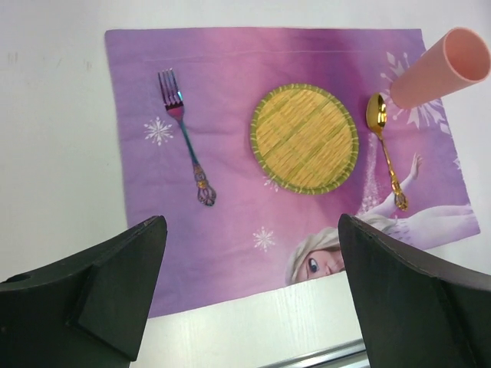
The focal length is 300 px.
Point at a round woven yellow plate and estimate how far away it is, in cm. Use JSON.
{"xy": [304, 137], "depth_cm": 47.7}
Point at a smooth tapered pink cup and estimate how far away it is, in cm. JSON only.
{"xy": [437, 69], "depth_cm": 43.6}
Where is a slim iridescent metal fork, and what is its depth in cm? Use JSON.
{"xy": [178, 113], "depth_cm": 43.6}
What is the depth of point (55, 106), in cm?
39.9
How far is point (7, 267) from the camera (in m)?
0.354
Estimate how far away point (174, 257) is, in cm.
40.1
